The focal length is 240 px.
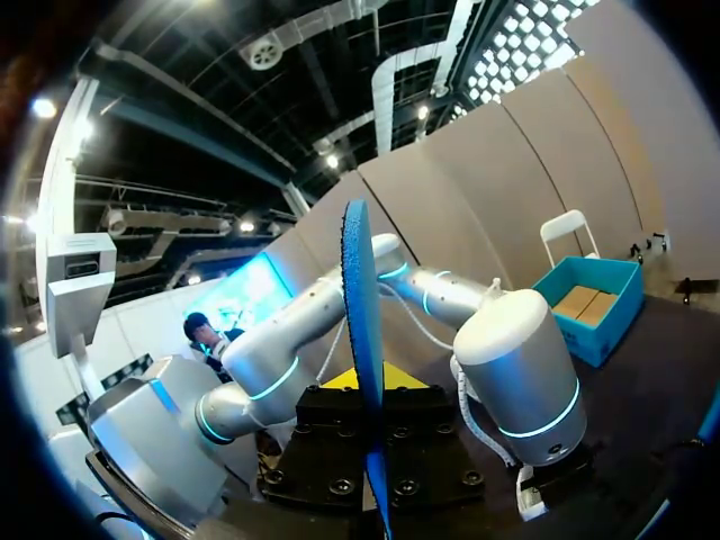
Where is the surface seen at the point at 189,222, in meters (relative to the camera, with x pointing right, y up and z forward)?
(-4.393, 1.286, 4.208)

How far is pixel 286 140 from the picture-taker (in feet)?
14.642

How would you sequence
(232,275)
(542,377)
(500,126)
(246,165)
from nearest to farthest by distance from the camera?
(542,377) < (500,126) < (232,275) < (246,165)

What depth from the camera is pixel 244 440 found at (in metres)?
0.416

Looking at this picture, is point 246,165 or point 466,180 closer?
point 466,180

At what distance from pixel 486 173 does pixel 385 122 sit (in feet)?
13.642

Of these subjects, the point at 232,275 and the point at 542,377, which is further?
the point at 232,275

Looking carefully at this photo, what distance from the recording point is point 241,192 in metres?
5.022

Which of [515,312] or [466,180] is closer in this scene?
[515,312]

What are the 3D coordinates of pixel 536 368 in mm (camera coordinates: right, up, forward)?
(119, -68, 137)

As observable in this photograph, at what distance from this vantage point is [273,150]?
4.545 meters

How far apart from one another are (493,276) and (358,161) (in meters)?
5.181

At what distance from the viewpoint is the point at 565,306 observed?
0.672 metres

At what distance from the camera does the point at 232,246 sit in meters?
5.322

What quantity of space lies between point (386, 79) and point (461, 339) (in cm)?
493.2

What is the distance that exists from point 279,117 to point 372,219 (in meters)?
3.880

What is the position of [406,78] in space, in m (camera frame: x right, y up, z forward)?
(0.716, 4.618, 4.045)

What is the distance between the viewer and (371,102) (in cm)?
440.4

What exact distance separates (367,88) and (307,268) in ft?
14.649

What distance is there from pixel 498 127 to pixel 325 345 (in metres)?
2.479

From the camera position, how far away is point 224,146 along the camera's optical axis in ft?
10.312

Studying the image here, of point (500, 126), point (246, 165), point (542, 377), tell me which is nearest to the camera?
point (542, 377)

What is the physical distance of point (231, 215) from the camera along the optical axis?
16.937 feet
